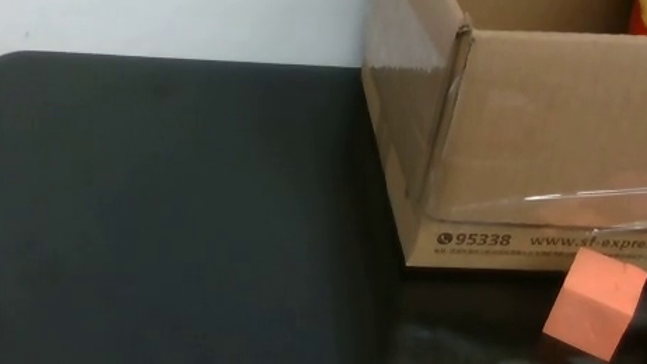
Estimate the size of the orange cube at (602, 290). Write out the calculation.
Physical span ≈ 4.8 cm
Opposite edges: (577, 347), (616, 260)
Apparent span = √((616 − 577)² + (347 − 260)²) = 95 px
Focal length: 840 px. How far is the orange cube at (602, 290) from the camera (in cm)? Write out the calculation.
Distance = focal length × physical span / apparent span = 840 × 4.8 / 95 = 42.4 cm
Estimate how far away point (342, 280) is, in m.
0.462
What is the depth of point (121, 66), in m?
0.621
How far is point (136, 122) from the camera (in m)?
0.567
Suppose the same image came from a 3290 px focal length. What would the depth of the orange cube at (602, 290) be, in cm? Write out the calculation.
Distance = focal length × physical span / apparent span = 3290 × 4.8 / 95 = 166.2 cm
